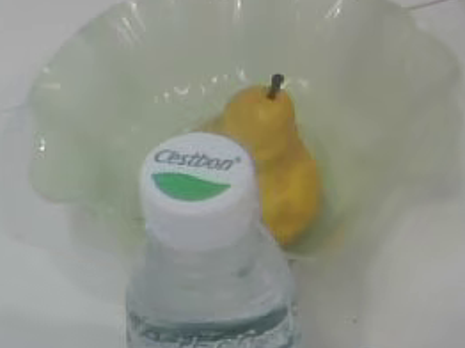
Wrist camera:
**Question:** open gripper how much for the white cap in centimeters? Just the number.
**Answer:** 3.0

